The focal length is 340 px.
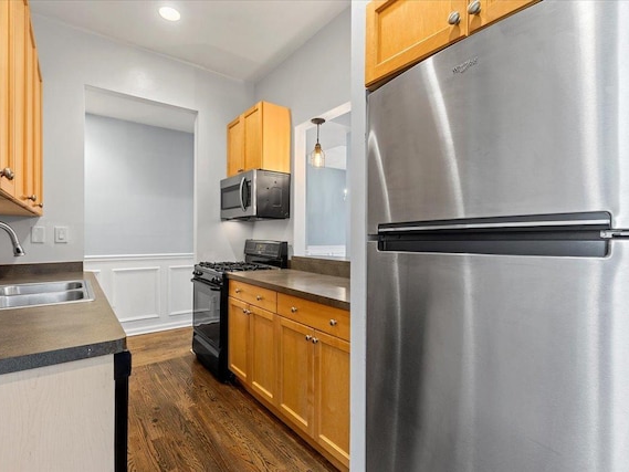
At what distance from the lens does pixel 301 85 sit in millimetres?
2929

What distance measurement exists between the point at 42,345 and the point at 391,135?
120 centimetres

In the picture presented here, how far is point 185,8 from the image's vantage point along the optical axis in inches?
94.0

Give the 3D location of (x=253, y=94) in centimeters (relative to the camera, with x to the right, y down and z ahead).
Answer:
(-67, -154, 363)

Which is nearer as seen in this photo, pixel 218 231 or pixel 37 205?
pixel 37 205

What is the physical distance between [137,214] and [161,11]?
100 inches

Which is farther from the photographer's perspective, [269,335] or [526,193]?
[269,335]

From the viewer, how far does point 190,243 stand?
461cm

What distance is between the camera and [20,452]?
761 millimetres

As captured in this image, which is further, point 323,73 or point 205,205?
point 205,205

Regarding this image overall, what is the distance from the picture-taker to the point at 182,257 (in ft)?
14.0

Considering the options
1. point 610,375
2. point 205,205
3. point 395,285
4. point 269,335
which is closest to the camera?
point 610,375

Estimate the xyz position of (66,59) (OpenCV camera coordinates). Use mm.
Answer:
(-1950, -1391, 2575)

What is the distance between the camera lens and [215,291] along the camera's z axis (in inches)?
105

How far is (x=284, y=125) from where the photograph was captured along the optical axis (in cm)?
304

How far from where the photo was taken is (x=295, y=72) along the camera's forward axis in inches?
118

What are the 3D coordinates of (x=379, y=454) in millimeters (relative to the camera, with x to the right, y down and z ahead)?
(232, 785, 1210)

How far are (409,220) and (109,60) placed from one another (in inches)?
118

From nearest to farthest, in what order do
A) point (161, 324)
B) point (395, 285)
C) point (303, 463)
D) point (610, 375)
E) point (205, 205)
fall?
point (610, 375) < point (395, 285) < point (303, 463) < point (205, 205) < point (161, 324)

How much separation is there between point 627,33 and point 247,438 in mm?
2247

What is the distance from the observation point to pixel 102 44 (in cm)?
273

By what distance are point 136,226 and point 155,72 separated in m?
2.00

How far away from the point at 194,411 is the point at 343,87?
2.49 meters
